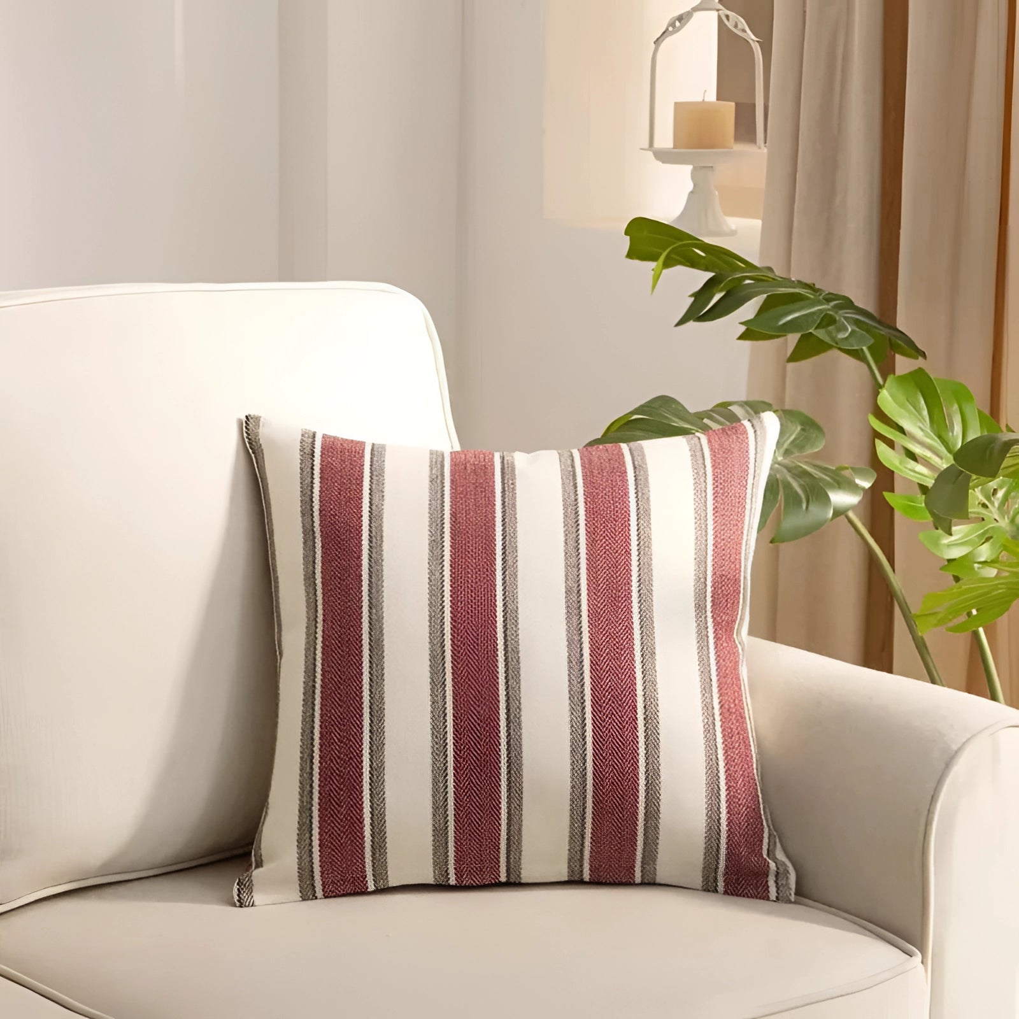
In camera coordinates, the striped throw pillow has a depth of 157 cm.
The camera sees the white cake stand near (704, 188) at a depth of 266 cm.
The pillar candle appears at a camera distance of 262 cm.
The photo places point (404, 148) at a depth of 335 cm.
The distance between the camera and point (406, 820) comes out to 155 cm.
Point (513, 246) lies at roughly 327 cm from the camera.
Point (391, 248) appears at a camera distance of 338 cm.
